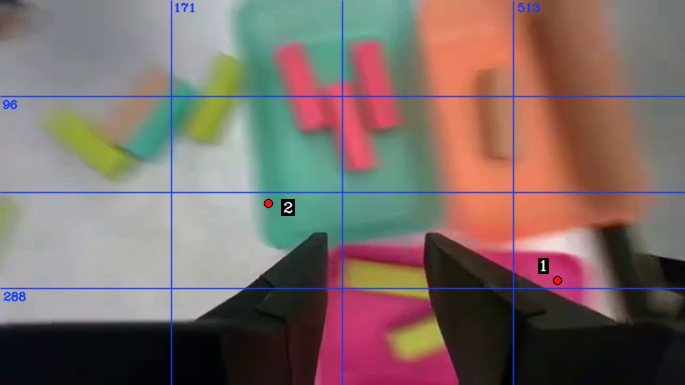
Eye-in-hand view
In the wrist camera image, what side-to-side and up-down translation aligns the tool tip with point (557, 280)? right by 14.8cm / down by 9.4cm
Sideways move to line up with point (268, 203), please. left by 6.9cm
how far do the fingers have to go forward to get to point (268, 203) approximately 16.7cm
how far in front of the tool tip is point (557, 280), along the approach approximately 11.9cm
